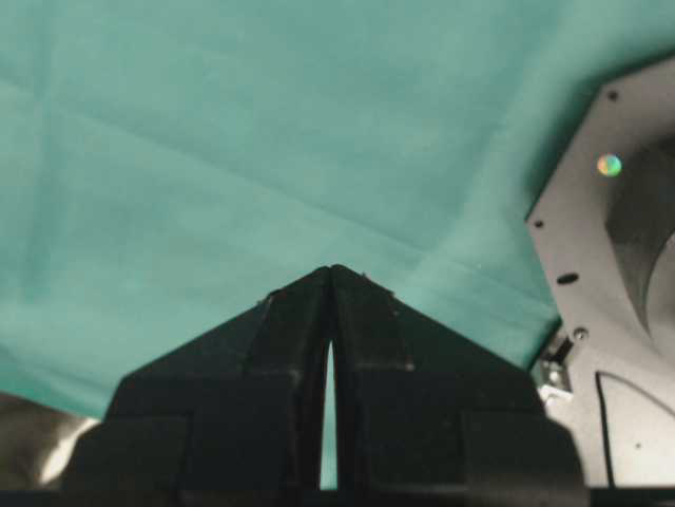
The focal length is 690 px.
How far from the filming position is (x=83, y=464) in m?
0.076

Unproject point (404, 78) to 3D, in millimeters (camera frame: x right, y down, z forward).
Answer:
(40, -104, 387)

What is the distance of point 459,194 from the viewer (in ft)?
1.348

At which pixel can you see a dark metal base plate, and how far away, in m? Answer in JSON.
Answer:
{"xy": [601, 265], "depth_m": 0.387}

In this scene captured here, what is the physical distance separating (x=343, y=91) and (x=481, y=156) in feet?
0.291

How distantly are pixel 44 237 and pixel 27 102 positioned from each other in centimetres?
9.3

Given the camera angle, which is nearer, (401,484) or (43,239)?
(401,484)

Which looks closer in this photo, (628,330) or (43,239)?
(628,330)

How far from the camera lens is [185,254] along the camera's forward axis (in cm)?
46.1

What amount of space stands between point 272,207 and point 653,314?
0.228m

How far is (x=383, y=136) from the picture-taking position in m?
0.403

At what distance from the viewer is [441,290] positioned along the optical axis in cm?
44.1

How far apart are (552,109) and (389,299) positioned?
11.46 inches

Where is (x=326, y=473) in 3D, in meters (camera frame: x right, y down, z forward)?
(-0.005, 0.160, 0.524)

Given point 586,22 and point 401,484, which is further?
point 586,22

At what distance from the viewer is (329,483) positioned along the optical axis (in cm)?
52.8

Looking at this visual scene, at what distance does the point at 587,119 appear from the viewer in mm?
356

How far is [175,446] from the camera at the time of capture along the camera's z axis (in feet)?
0.260
